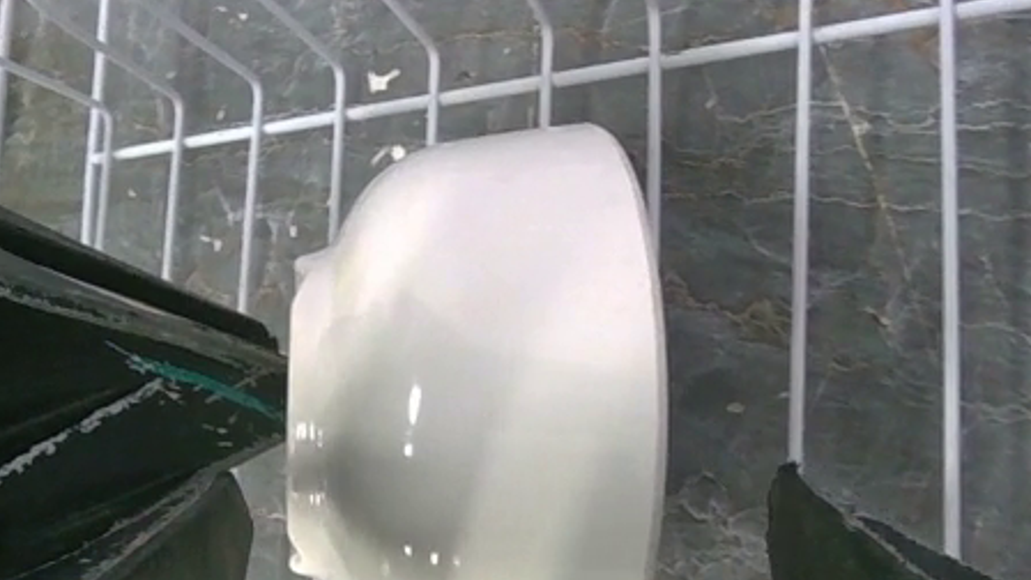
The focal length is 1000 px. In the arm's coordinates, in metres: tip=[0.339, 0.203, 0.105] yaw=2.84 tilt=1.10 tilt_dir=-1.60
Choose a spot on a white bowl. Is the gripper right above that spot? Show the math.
White bowl: at (475, 311)
Spot straight below the gripper: (504, 494)
Offset right in the image ≈ -0.002 m
Offset up in the image ≈ 0.028 m
Image right, in the arm's axes = (cos(yaw), sin(yaw)) = (cos(2.84), sin(2.84)) = (-0.955, 0.297)
Image up, in the arm's axes = (-sin(yaw), cos(yaw)) = (-0.297, -0.955)
Move = offset right × image right + offset up × image up = -0.002 × (-0.955, 0.297) + 0.028 × (-0.297, -0.955) = (-0.006, -0.027) m
Target = tip + move = (0.339, 0.203) + (-0.006, -0.027) = (0.333, 0.176) m
Distance to move = √((-0.006)² + (-0.027)²) = 0.028 m
Lined up (within 0.02 m)? 0.028 ≥ 0.02, so no
